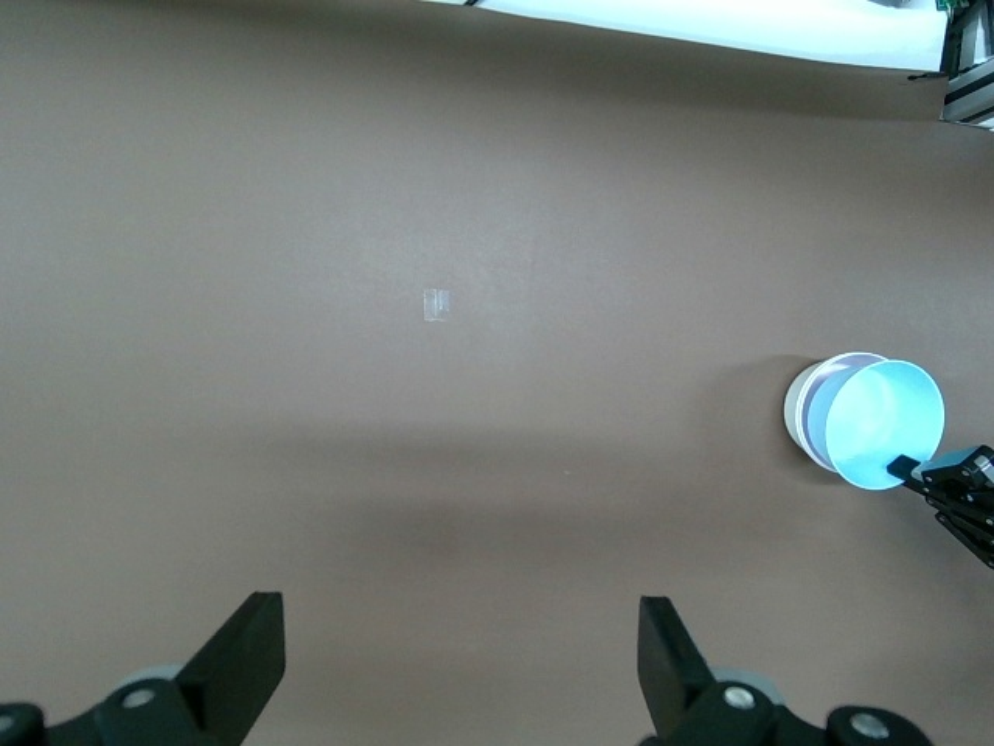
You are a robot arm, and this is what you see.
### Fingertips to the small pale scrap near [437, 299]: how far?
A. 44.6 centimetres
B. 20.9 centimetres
A.

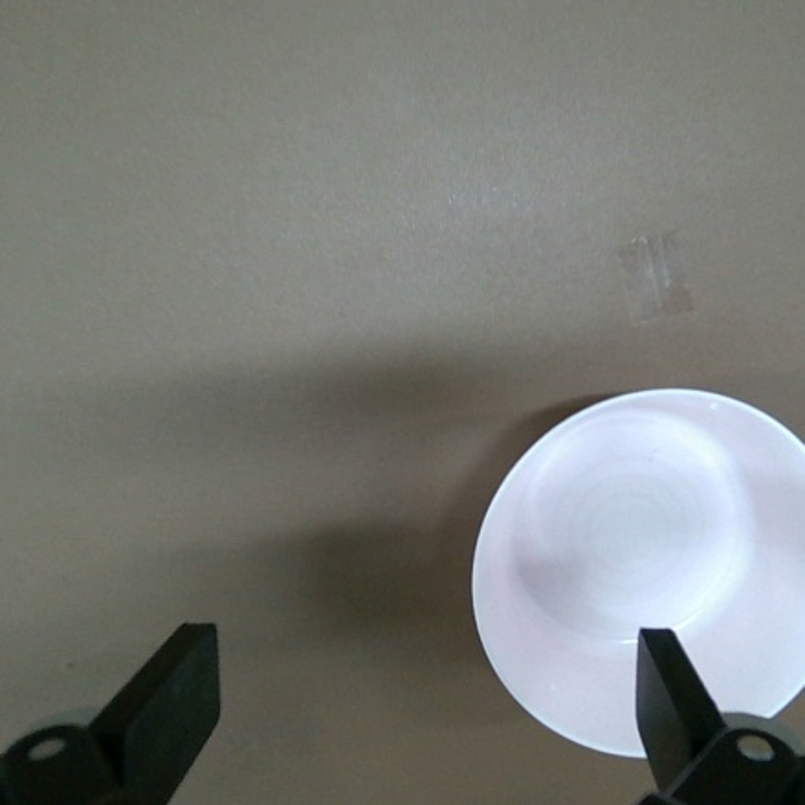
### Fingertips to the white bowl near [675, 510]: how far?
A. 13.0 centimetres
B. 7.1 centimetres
A.

